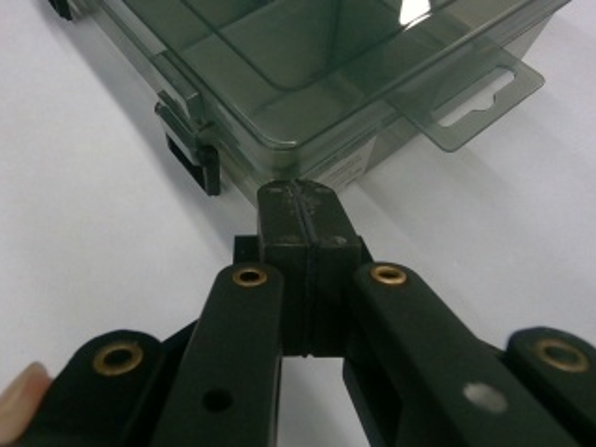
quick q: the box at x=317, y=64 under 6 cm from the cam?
No
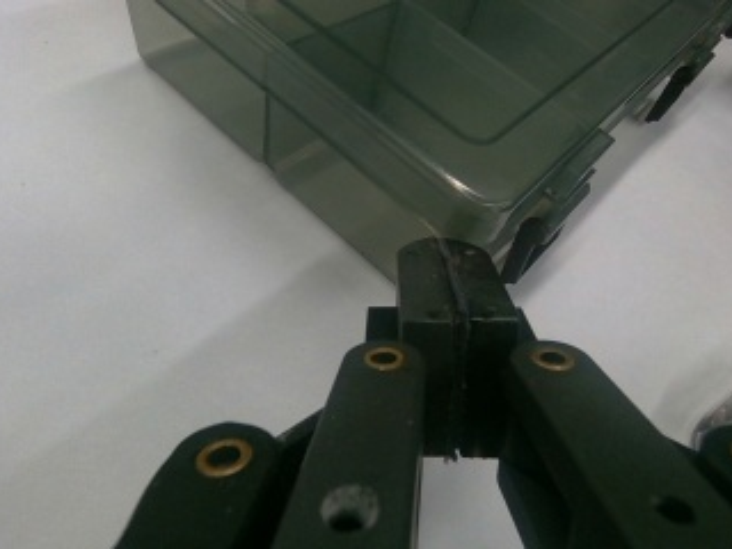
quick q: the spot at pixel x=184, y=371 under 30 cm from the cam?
Yes
